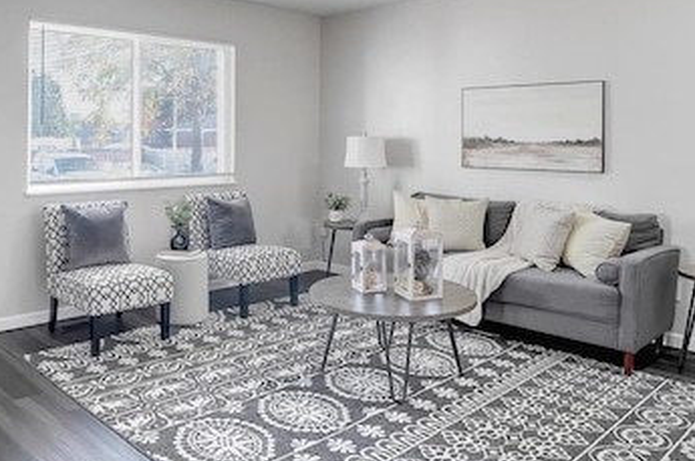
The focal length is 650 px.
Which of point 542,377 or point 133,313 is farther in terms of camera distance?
point 133,313

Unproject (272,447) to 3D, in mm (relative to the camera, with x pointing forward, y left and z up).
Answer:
(2725, 317, -878)

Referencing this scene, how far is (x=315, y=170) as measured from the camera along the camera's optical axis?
20.4 ft

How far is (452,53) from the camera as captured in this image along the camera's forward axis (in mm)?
5250

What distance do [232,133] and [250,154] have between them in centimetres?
26

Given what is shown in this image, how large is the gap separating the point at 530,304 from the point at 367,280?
1186 mm

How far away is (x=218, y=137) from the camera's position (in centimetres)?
544

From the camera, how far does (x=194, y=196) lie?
4916mm

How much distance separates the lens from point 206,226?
489 cm

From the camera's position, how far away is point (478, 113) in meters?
5.14

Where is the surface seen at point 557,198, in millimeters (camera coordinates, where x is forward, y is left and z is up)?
(4863, -1449, 248)

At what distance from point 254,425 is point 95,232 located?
1836mm

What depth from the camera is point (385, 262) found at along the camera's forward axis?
11.4 ft

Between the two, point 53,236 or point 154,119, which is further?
point 154,119

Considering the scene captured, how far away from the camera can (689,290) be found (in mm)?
4419

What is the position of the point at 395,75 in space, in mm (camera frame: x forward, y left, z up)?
(5607, -402, 1346)

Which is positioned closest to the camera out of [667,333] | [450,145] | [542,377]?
[542,377]

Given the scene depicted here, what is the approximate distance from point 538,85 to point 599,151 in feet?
2.06

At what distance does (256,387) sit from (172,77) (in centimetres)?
280

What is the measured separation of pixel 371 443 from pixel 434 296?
2.80 ft

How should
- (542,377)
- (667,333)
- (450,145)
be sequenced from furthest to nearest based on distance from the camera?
(450,145)
(667,333)
(542,377)

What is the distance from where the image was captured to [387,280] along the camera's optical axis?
3.54 meters

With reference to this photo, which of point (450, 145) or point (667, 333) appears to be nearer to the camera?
point (667, 333)
